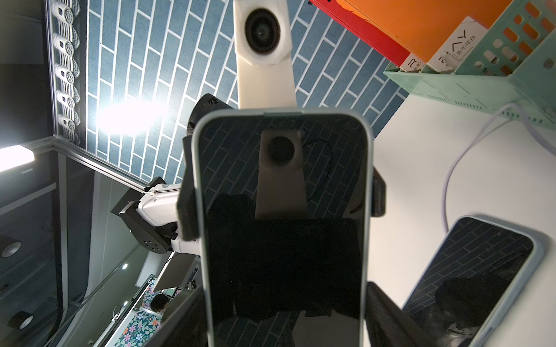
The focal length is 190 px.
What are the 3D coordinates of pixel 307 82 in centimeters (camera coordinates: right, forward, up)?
(7.9, 53.2, 24.4)

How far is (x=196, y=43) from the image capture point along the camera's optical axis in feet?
1.669

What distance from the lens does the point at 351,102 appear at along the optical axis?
1.776ft

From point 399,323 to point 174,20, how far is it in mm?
671

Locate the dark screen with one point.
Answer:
[283,210]

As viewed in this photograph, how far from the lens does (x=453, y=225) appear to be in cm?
24.0

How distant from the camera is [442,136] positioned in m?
0.331

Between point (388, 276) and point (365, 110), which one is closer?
point (388, 276)

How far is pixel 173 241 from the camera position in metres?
0.382

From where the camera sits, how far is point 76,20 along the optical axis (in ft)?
1.689

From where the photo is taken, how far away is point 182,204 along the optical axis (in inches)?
2.90

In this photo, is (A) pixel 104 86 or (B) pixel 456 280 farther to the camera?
(A) pixel 104 86

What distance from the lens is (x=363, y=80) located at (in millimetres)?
514

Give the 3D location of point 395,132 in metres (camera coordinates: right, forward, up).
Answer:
(0.278, 0.466, 0.101)

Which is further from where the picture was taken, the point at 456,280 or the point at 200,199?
the point at 456,280

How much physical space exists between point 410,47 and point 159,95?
621 millimetres

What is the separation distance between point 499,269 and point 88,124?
991mm

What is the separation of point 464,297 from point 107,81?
878mm
